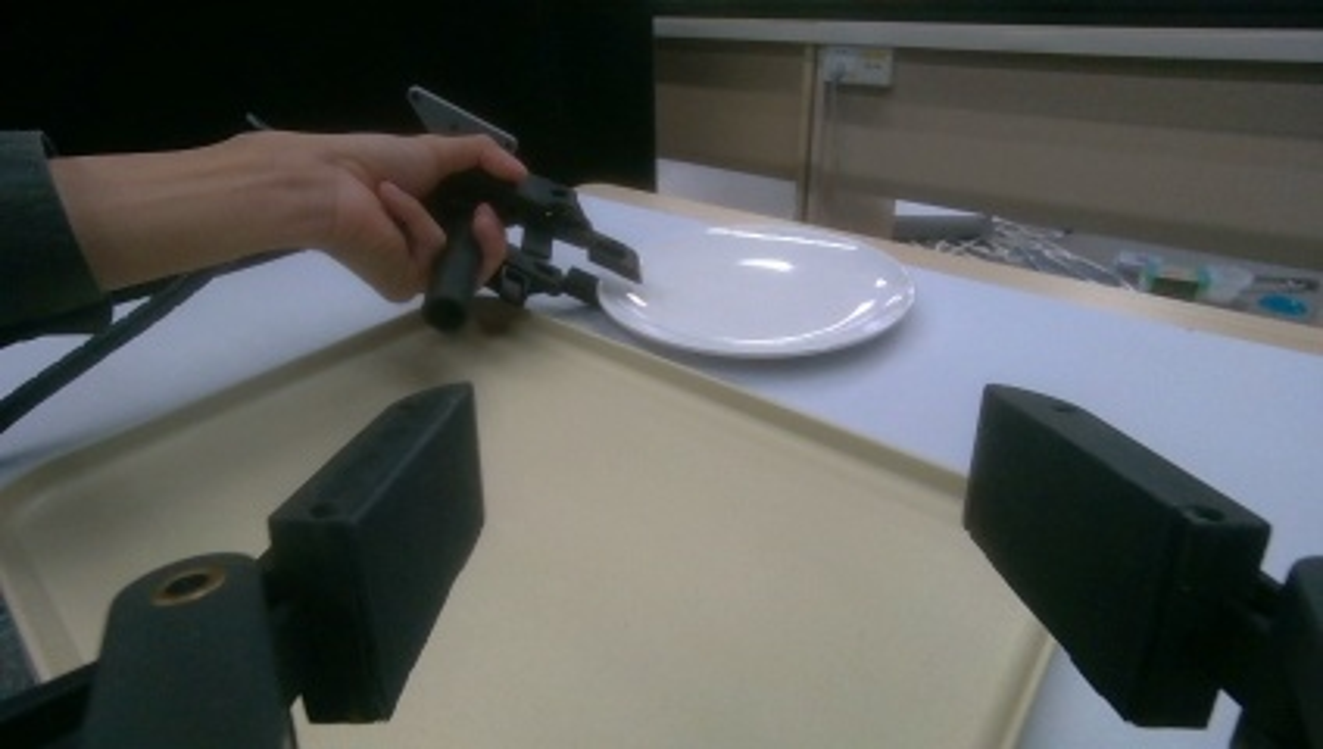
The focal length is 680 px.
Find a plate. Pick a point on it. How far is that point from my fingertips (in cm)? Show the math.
Where the fingertips would meet: at (714, 413), depth ≈ 11.2 cm
Plate: at (759, 288), depth ≈ 45.4 cm
Ahead = object depth - fingertip depth = 45.4 - 11.2 = 34.2 cm
Right of the fingertips ≈ 5.8 cm
Down from the fingertips ≈ -6.3 cm
Total distance = √(ahead² + right² + down²) = √(34.2² + 5.8² + (-6.3)²) = 35.3 cm
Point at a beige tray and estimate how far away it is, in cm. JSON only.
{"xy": [731, 591], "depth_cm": 24.5}
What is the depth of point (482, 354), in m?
0.40
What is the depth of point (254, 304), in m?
0.48
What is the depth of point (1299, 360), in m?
0.35
